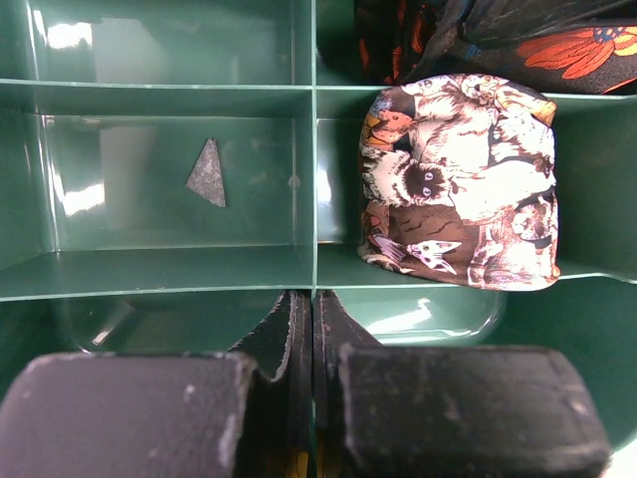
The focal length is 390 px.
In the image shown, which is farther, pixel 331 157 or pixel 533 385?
pixel 331 157

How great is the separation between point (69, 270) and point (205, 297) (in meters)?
0.058

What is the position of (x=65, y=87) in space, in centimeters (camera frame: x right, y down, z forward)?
(-7.5, -4.5, 11.3)

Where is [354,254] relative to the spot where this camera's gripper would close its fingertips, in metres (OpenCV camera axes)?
(0.018, -0.013, 0.012)

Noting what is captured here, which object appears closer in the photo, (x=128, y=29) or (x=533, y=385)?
(x=533, y=385)

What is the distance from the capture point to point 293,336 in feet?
0.293

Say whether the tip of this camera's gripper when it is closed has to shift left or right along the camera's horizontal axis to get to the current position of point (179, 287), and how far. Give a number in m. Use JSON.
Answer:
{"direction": "left", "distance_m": 0.039}

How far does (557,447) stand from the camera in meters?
0.029

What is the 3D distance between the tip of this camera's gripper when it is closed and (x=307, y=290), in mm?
24

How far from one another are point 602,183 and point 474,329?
0.093 m

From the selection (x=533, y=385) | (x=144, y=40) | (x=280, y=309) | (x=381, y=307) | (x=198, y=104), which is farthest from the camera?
(x=381, y=307)

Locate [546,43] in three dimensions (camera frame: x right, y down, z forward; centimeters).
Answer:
(6.3, -5.5, 10.8)

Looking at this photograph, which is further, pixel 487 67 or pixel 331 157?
pixel 331 157

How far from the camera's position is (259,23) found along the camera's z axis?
163mm

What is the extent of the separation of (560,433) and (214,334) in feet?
0.569

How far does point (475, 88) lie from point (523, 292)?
118 mm

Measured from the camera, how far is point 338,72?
0.169 m

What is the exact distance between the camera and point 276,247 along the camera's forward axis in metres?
0.174

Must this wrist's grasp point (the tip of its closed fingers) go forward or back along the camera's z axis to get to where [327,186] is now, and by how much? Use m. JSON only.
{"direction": "forward", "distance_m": 0.026}

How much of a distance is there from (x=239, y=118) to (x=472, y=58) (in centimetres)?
9.3

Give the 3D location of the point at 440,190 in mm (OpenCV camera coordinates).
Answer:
(37, -15, 118)

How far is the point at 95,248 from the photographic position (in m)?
0.170

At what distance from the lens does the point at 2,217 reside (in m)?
0.141

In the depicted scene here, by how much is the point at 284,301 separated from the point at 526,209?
0.078 m

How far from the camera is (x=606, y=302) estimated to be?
5.70 inches

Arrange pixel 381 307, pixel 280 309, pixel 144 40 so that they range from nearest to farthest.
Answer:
pixel 280 309, pixel 144 40, pixel 381 307

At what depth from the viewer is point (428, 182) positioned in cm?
11.9
